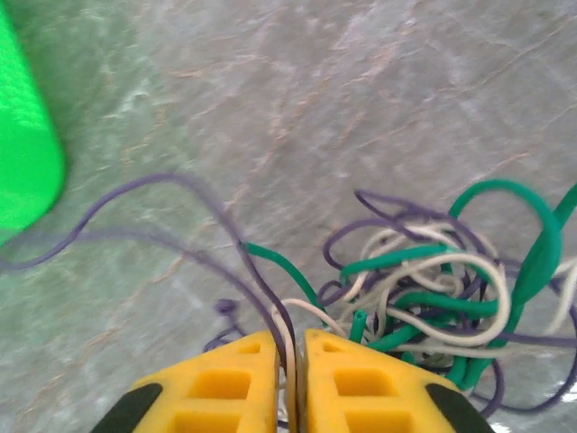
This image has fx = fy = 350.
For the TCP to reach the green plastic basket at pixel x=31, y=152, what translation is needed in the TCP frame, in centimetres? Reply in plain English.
13.7 cm left, 2.1 cm up and 10.9 cm forward in the gripper frame.
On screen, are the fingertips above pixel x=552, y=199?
No.
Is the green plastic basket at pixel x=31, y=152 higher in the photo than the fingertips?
Yes.
